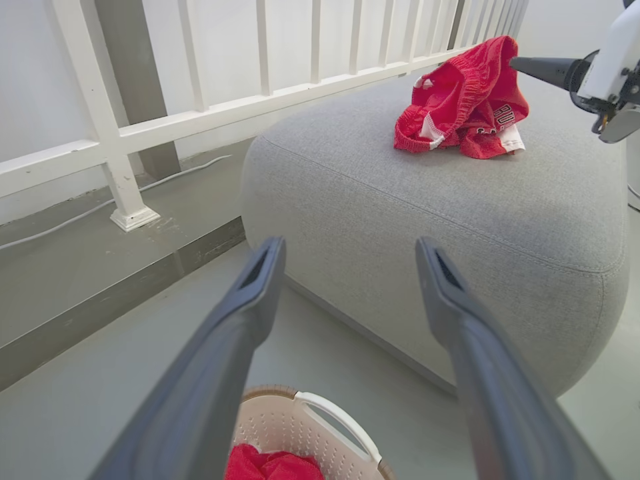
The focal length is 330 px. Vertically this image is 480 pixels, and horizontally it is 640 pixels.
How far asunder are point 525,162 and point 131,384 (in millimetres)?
640

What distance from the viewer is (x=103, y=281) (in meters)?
0.569

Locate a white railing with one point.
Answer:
(107,127)

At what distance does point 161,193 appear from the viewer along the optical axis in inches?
31.00

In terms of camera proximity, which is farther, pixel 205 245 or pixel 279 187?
pixel 205 245

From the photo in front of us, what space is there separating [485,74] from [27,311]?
718mm

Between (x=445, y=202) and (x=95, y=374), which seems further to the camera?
(x=95, y=374)

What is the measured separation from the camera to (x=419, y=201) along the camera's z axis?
1.196 feet

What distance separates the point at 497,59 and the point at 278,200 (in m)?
0.317

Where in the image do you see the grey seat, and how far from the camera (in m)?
(447, 201), 0.355 m

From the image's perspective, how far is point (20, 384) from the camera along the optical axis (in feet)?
1.630

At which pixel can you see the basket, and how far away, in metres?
(340, 417), 0.335 metres

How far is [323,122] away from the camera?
18.92 inches

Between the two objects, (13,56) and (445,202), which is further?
(13,56)

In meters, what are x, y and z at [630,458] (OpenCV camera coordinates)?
(0.473, 0.336, 0.452)

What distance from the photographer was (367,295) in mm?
431

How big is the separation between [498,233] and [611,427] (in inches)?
17.80

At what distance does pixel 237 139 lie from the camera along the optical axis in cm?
104.8

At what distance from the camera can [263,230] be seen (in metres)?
0.527

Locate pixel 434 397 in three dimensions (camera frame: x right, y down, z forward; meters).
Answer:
(0.183, 0.251, 0.514)
